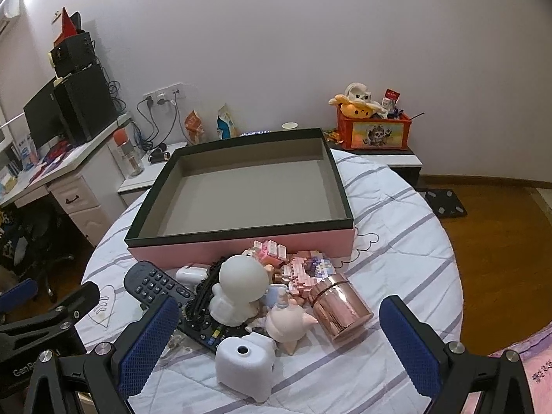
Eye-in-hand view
[request] To have a horizontal scan of the image reach the shiny copper canister only after the black remote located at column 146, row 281, should it begin at the right or left edge?
[reply] left
[request] If the image were flipped left-to-right, on which side of the shiny copper canister would the black remote be, right or left?
[reply] right
